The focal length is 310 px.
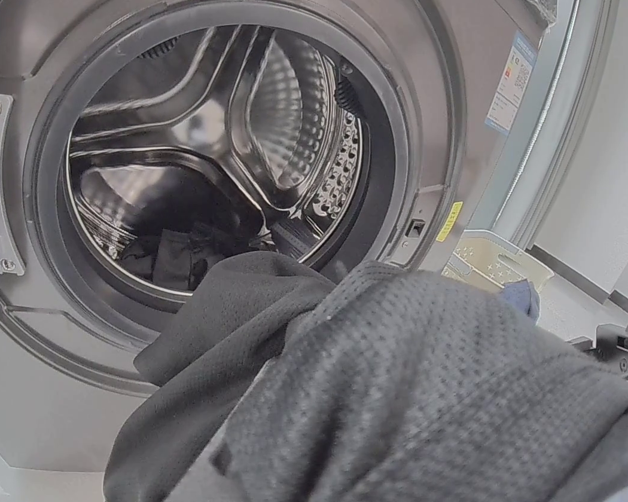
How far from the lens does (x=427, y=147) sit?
11.29 inches

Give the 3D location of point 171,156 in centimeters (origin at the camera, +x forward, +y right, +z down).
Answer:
(44.6, -22.7, -14.5)

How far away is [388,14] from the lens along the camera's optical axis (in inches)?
7.45

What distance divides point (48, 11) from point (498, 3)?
1.203 feet

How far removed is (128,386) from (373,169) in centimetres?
34.0

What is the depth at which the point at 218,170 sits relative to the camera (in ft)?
1.599

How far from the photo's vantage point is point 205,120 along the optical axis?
17.13 inches

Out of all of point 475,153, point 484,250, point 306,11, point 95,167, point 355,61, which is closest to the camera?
point 306,11

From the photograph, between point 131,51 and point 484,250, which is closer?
point 131,51

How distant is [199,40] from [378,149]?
318 millimetres

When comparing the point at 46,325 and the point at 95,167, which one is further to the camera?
the point at 95,167

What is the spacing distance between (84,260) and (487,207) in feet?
6.913

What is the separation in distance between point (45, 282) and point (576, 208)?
2604 mm

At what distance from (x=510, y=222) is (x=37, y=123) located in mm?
2194

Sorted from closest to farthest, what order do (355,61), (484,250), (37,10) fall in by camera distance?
1. (37,10)
2. (355,61)
3. (484,250)

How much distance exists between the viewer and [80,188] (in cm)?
40.9

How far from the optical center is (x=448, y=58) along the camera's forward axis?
0.757 ft

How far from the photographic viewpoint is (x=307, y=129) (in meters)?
0.547

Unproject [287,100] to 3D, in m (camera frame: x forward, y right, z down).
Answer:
(0.497, -0.046, -0.261)

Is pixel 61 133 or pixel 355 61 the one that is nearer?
pixel 61 133

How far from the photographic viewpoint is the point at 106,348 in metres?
0.249

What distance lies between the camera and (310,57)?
18.38 inches

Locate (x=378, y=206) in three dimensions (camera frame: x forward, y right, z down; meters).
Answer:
(0.316, 0.067, -0.045)
